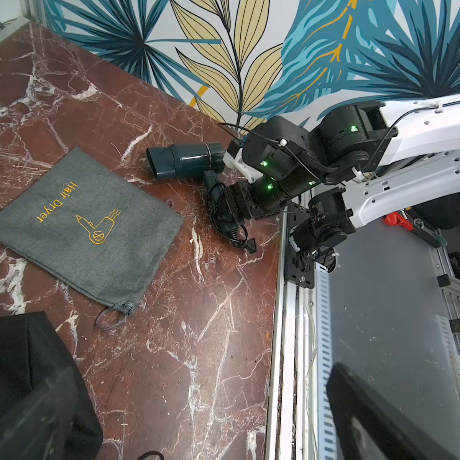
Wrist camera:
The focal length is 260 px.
in the photo, which way should the gripper shift sideways to get in line with the grey pouch? Return JSON.
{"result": "left"}
Is 44 cm of forward travel enough to carry the fingertips beyond the point where they line up with the grey pouch? Return JSON.
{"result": true}
